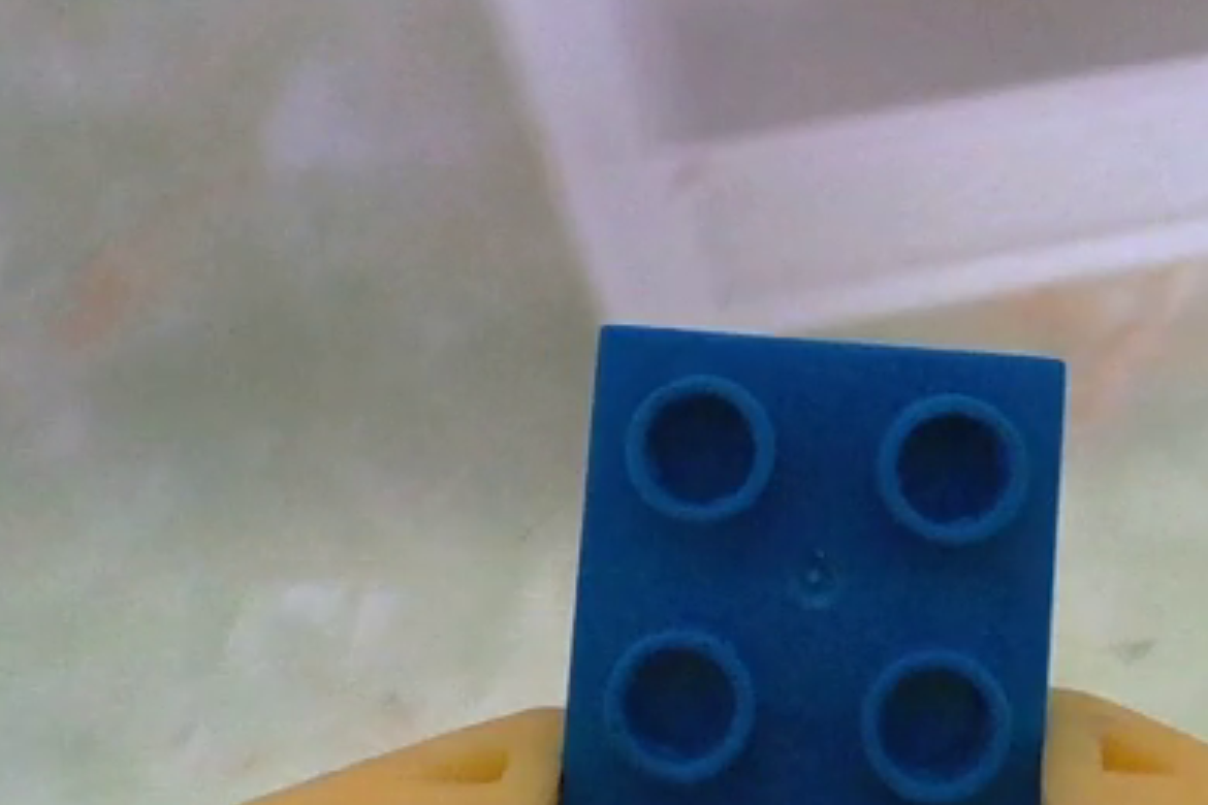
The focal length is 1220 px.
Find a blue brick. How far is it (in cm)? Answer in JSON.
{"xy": [813, 661], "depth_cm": 7.8}
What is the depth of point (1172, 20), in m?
0.183
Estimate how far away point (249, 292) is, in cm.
18.5
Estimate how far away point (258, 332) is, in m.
0.184
